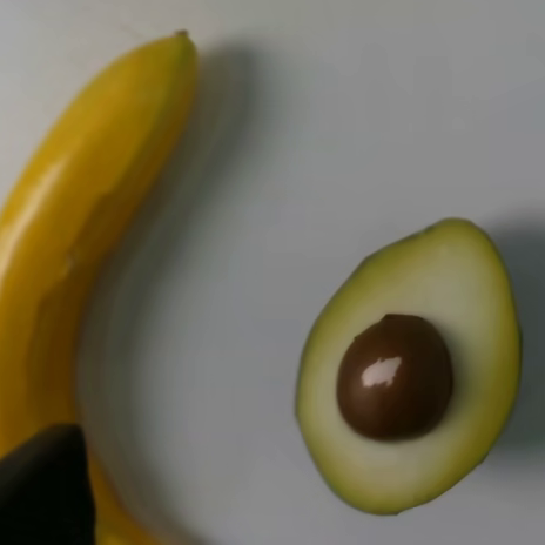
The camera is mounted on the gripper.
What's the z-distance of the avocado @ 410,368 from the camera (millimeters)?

198mm

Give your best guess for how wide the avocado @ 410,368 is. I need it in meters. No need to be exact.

0.07m

